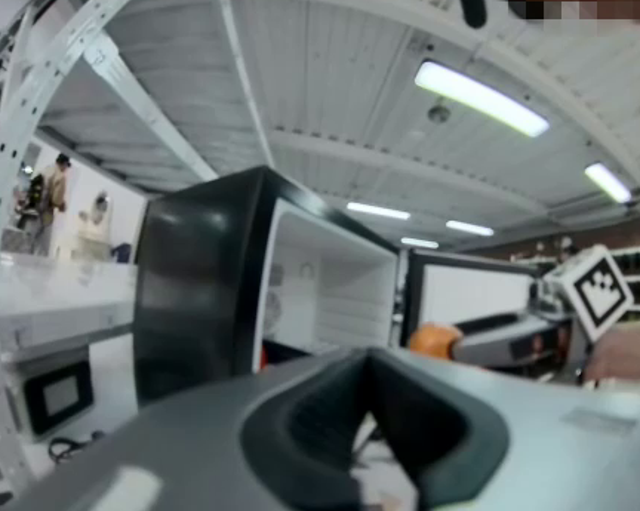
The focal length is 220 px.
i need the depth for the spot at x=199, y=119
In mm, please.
1068

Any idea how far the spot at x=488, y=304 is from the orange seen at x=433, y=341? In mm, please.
406

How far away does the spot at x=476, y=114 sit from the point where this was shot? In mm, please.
1659

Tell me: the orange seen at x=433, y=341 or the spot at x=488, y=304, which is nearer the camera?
orange seen at x=433, y=341

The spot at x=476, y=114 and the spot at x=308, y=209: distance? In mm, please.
2540

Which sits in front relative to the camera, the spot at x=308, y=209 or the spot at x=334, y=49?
spot at x=308, y=209

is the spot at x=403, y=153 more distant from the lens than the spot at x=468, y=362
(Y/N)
Y

